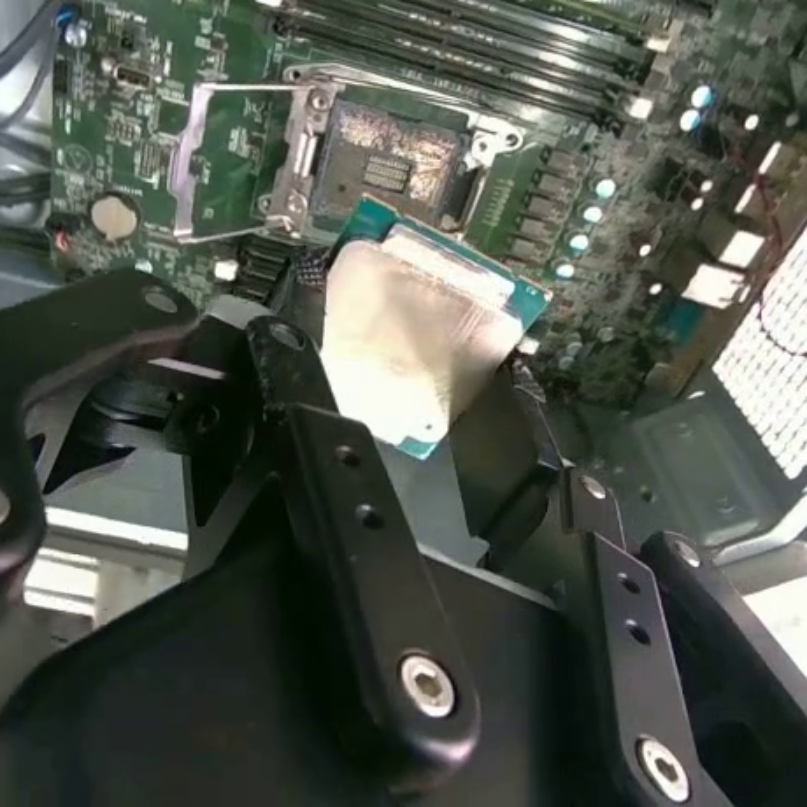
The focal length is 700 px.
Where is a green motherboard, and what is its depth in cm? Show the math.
Position in the image: (513, 104)
Endpoints: (53, 185), (734, 185)
Size in the image = 734 - 53 = 681 px
Physical size ~ 30.0 cm
Distance = focal length * physical size / size in the image = 700 * 30.0 / 681 = 30.8 cm
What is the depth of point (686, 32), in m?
0.270
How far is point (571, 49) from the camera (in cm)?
27.2
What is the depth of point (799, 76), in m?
0.276
